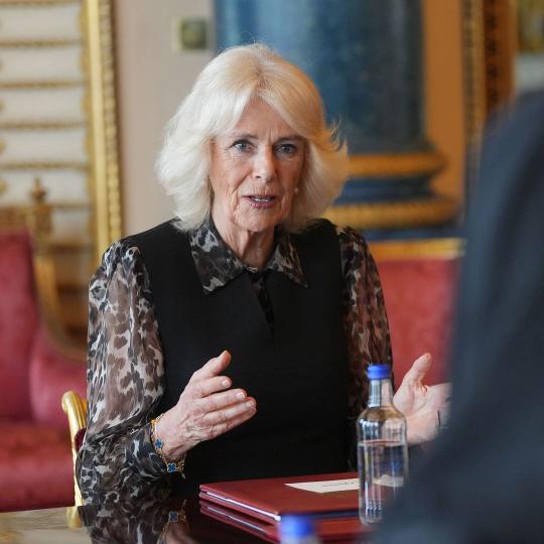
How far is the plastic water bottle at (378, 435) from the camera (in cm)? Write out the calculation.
Edges: (370, 364), (375, 523)
Actual size ~ 19.2 cm
Apparent size = sqrt((375 - 370)**2 + (523 - 364)**2) = 159 px
Focal length ~ 2810 px
Distance from the camera = focal length * actual size / apparent size = 2810 * 19.2 / 159 = 339.3 cm
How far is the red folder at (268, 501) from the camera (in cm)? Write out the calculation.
Edges: (199, 496), (358, 484)
Actual size ~ 19.8 cm
Apparent size = sqrt((358 - 199)**2 + (496 - 484)**2) = 159 px
Distance from the camera = focal length * actual size / apparent size = 2810 * 19.8 / 159 = 349.9 cm
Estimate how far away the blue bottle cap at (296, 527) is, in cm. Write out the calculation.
Edges: (277, 529), (315, 529)
Actual size ~ 2.3 cm
Apparent size = 315 - 277 = 38 px
Distance from the camera = focal length * actual size / apparent size = 2810 * 2.3 / 38 = 170.1 cm
